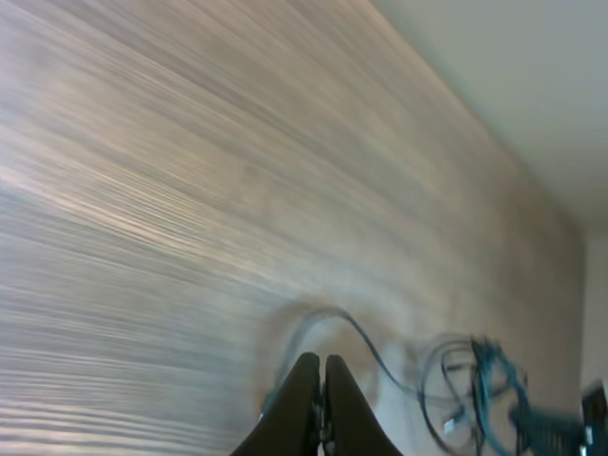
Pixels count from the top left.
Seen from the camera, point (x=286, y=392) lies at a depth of 7.2 centimeters.
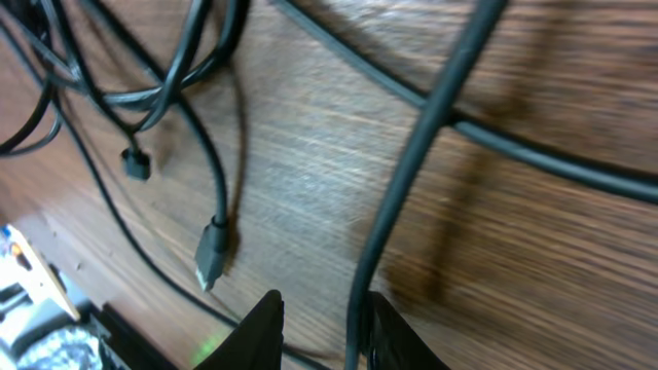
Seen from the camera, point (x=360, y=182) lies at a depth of 8.5 centimeters.
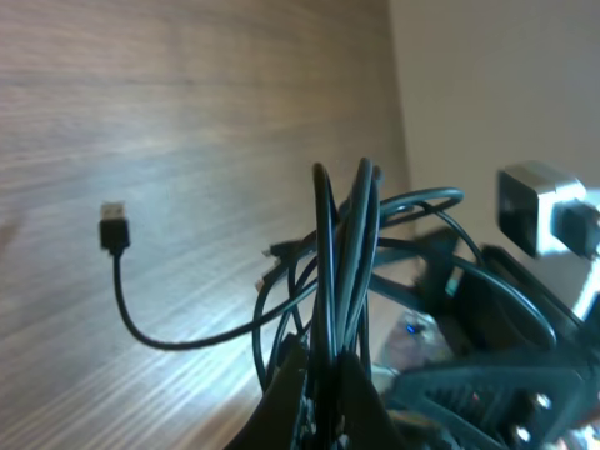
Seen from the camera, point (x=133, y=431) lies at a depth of 29.5 centimeters.
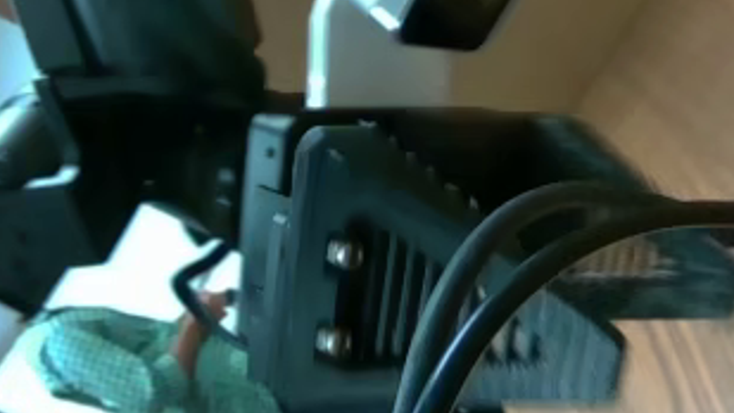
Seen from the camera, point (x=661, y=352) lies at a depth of 54.6 centimeters.
